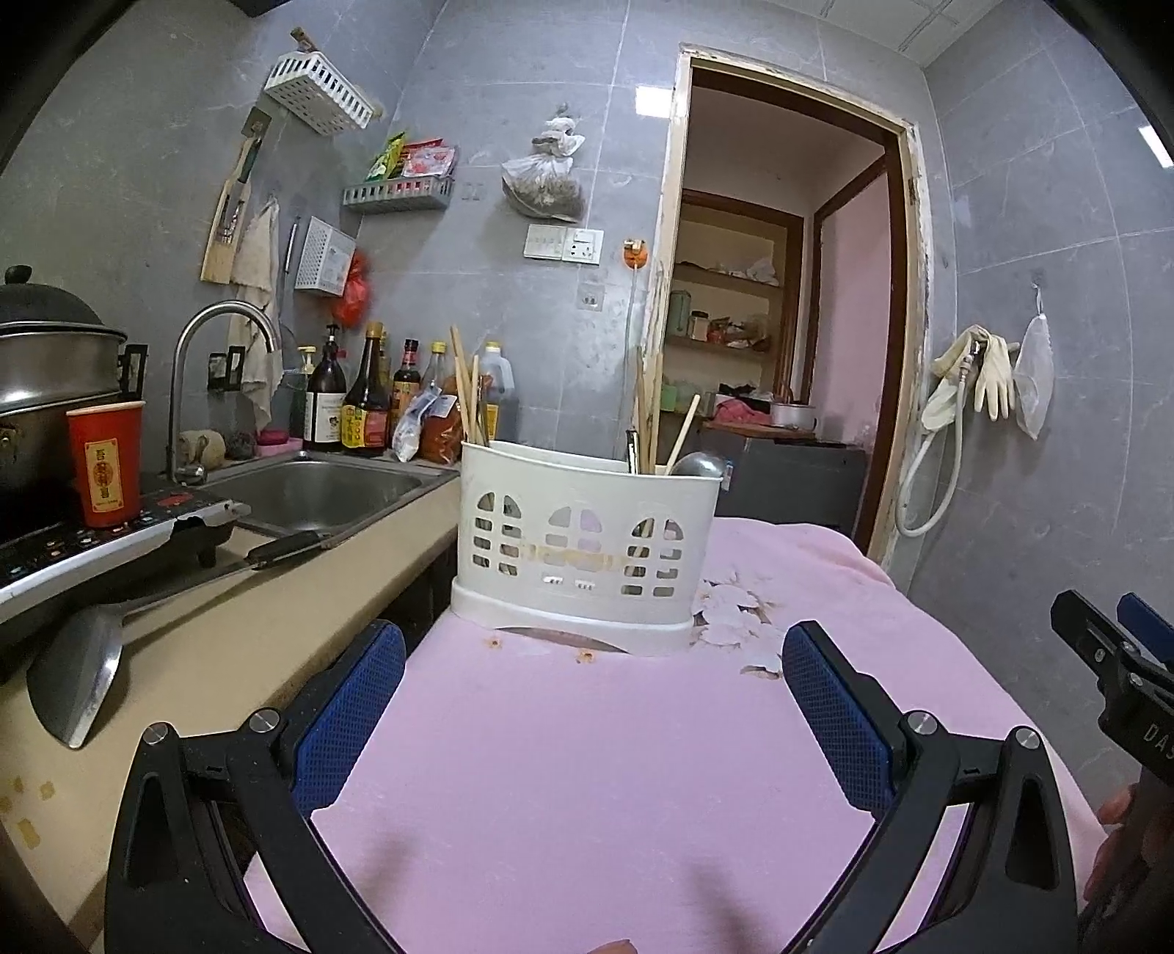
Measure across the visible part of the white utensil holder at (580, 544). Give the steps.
Actual span ≈ 17.7 cm
Edge pixels: (458, 528), (702, 570)
Span in pixels = √((702 - 458)² + (570 - 528)²) = 248 px
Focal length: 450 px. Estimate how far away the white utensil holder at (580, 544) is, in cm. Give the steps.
Distance from the camera = focal length × actual span / span in pixels = 450 × 17.7 / 248 = 32.1 cm
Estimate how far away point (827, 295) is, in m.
1.758
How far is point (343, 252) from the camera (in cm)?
77.0
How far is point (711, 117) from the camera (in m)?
1.477
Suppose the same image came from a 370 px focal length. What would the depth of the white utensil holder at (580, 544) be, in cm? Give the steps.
Distance from the camera = focal length × actual span / span in pixels = 370 × 17.7 / 248 = 26.4 cm
